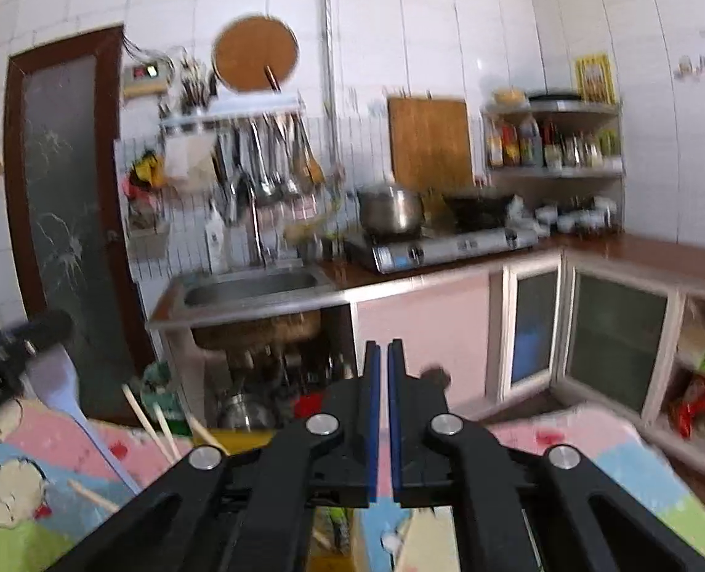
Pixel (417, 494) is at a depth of 70 mm.
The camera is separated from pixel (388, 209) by 1304 mm.
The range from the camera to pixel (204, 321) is 998 mm.
